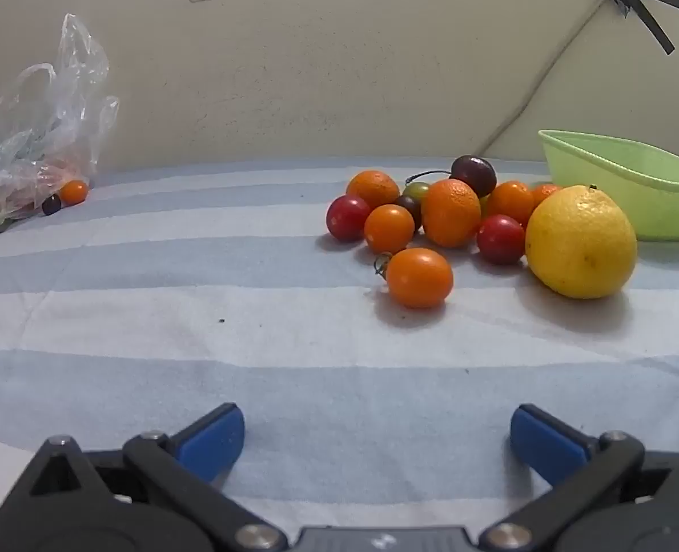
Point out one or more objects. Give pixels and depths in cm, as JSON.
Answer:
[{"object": "blue-and-white striped cloth", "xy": [315, 351], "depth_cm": 18.8}, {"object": "big yellow citrus", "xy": [579, 242], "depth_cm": 18.8}, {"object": "scuffed cream-painted wall", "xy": [349, 67], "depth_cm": 45.6}]

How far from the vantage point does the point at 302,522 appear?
0.387ft

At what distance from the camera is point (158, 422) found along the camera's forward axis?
0.154 meters

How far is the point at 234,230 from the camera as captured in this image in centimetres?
30.5

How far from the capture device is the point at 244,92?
0.472 meters

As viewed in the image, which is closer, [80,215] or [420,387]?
[420,387]

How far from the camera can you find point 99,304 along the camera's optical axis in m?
0.230

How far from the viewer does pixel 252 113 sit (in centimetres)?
48.5

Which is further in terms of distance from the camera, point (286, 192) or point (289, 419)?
point (286, 192)

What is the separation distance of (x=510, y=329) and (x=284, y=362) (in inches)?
4.26

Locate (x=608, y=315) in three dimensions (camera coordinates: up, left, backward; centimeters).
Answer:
(-1.9, -14.6, -19.7)

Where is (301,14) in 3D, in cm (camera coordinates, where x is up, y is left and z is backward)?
(30.2, 5.1, -42.2)

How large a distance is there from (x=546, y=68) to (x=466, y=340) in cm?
43.0

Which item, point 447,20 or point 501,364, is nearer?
point 501,364

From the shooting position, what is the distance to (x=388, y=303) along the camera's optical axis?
0.216m

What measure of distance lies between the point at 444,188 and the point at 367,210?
5.1cm

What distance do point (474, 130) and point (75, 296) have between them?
46.2 centimetres

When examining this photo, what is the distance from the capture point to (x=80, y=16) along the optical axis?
0.400 meters
